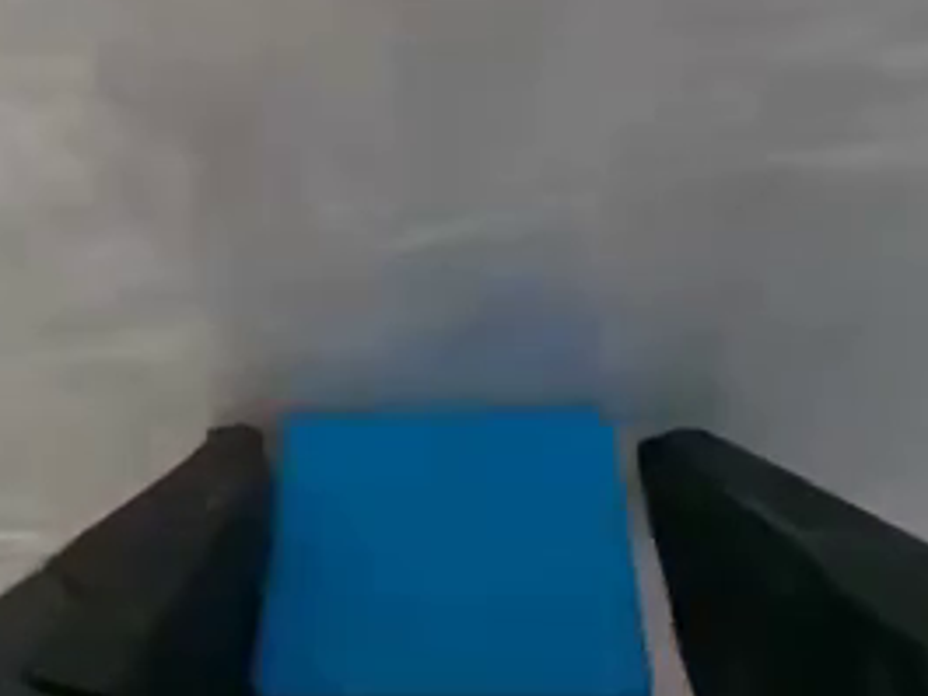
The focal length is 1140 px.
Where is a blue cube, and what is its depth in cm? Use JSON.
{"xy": [453, 589], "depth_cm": 8.7}
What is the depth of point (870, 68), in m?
0.078
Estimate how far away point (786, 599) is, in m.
0.077
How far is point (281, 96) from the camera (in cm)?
8.3
